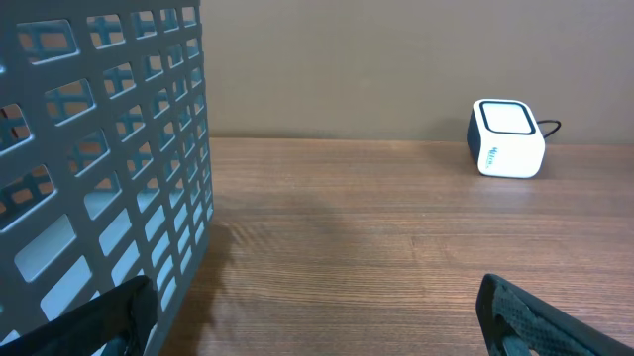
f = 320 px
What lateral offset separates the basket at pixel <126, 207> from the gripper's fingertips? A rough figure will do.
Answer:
Roughly 10 cm to the left.
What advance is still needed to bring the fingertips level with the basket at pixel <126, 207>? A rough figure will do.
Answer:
Around 7 cm to go.
